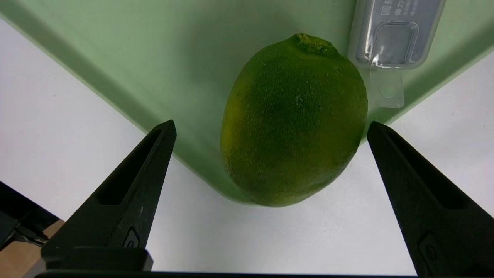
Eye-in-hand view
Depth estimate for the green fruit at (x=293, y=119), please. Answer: 0.093 meters
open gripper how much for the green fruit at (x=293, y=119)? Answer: 0.073 meters
